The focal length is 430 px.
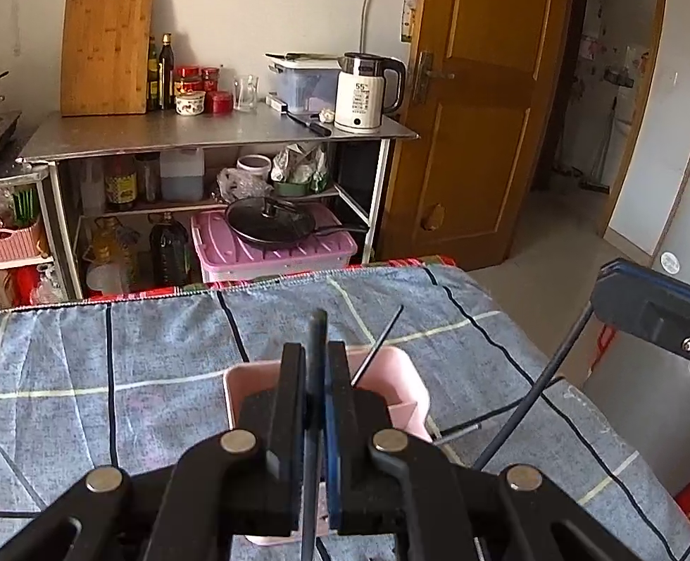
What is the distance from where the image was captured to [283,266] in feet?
4.540

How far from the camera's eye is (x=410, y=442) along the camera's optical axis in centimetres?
8.2

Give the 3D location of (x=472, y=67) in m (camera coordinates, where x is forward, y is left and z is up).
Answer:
(1.416, -0.488, 0.772)

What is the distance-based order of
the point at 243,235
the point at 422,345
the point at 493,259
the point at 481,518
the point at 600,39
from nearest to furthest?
the point at 481,518, the point at 422,345, the point at 243,235, the point at 493,259, the point at 600,39

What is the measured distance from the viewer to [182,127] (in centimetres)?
118.1

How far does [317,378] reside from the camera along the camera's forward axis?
0.113m

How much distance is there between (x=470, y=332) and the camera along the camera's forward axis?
602 millimetres

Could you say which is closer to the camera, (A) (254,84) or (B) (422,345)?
(B) (422,345)

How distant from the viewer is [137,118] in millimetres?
1208

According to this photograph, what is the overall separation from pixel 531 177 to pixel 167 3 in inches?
68.18

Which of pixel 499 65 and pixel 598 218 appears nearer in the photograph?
pixel 499 65

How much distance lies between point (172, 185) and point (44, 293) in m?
0.598

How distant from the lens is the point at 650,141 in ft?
7.152

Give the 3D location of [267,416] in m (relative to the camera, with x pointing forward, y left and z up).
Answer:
(0.091, 0.017, -0.030)

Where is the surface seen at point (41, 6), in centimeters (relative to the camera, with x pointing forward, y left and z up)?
(95.3, 99.7, 89.2)

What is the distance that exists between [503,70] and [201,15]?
3.813 ft

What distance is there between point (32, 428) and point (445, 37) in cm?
153.5

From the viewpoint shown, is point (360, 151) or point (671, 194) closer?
point (360, 151)

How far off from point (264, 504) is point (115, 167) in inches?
58.63

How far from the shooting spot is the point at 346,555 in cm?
32.9

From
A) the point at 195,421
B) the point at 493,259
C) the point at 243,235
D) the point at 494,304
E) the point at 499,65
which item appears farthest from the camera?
the point at 493,259

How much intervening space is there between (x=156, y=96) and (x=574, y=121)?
328.5 centimetres

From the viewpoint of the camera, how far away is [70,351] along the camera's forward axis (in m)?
0.452
